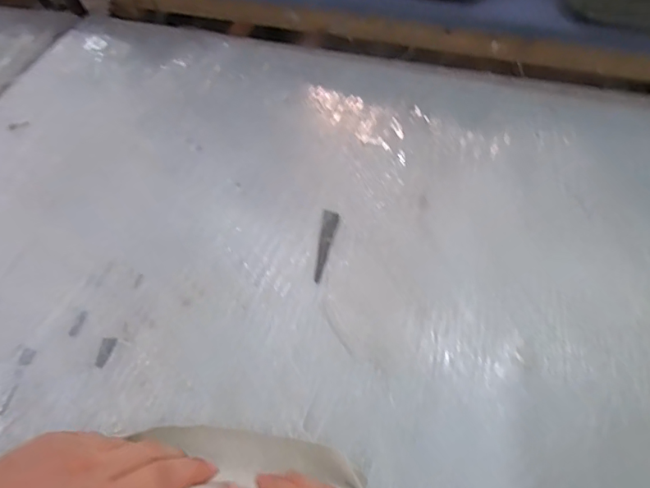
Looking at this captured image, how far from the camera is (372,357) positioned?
2.528 ft

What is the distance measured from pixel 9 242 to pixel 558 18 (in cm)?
121.0

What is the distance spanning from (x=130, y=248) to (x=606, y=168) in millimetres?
950

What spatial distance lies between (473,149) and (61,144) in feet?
3.046

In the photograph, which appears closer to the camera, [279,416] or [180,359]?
[279,416]

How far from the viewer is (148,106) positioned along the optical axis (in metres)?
1.146

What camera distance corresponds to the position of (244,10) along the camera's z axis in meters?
1.279

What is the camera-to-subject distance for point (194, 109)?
1.149 metres

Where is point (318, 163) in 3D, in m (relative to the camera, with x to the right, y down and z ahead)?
(-0.013, -0.168, 1.001)

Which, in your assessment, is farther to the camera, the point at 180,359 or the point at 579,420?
the point at 180,359

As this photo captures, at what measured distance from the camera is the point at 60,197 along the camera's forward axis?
1.021m

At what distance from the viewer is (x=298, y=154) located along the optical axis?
3.380ft

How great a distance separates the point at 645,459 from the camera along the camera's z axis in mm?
643

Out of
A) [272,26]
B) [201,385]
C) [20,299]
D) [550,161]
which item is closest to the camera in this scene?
[201,385]

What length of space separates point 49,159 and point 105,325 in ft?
1.569

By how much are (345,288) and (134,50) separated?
92.5 cm

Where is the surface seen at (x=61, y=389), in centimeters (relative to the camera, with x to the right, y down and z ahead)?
(-42.9, 23.6, 78.4)

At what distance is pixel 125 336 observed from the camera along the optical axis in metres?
0.825

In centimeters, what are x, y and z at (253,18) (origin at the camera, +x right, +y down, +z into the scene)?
(-19.3, -60.5, 129.0)

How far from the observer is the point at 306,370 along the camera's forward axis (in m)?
0.765

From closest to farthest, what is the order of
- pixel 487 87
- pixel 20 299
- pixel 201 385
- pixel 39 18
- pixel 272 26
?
pixel 201 385 < pixel 20 299 < pixel 487 87 < pixel 272 26 < pixel 39 18

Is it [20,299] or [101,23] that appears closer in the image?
[20,299]

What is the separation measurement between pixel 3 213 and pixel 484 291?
0.973 meters
